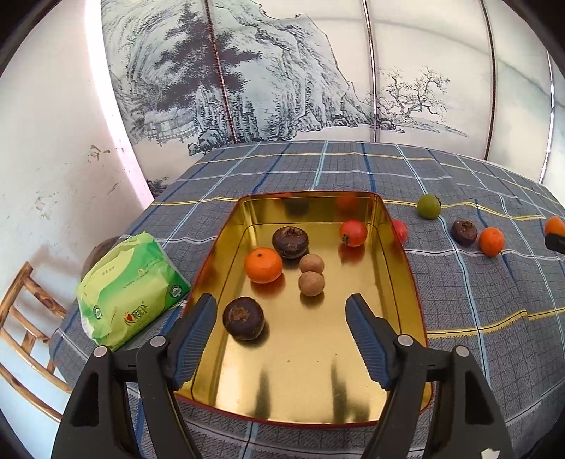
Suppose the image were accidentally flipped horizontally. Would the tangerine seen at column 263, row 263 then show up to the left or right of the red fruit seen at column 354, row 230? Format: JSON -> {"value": "right"}
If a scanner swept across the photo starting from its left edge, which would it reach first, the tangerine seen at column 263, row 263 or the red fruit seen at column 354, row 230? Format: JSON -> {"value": "the tangerine"}
